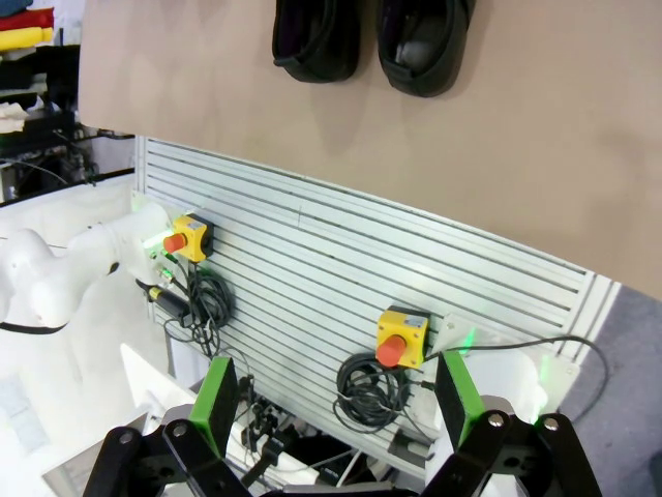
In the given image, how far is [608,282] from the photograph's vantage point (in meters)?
0.430

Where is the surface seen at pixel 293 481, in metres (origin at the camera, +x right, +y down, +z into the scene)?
(-0.089, 0.539, 0.791)

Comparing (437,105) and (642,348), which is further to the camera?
(642,348)

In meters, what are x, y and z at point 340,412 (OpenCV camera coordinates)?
(0.023, 0.335, 0.766)

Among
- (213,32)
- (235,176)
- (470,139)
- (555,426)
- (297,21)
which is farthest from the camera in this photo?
(235,176)

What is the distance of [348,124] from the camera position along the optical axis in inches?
16.36

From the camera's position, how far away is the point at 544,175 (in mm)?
326

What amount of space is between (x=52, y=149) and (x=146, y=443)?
144.40 inches

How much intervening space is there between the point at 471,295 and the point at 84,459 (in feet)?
2.931

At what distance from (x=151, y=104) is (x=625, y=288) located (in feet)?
4.724

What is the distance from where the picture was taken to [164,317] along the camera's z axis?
100.5cm

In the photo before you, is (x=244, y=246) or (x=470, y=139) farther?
(x=244, y=246)

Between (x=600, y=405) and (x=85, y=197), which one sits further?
(x=600, y=405)

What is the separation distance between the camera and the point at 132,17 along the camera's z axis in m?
0.534

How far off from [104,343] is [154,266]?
3.838 feet

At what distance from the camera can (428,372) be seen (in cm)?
61.0

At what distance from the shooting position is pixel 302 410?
835mm

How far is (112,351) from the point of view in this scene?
170.6 cm

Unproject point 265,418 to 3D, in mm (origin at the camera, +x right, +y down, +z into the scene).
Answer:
(-158, 393, 852)

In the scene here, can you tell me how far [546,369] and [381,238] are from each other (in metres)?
0.340

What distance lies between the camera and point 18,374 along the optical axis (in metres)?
1.260

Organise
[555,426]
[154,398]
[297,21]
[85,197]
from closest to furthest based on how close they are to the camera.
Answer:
[555,426] < [297,21] < [85,197] < [154,398]

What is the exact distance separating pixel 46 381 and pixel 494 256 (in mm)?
1976
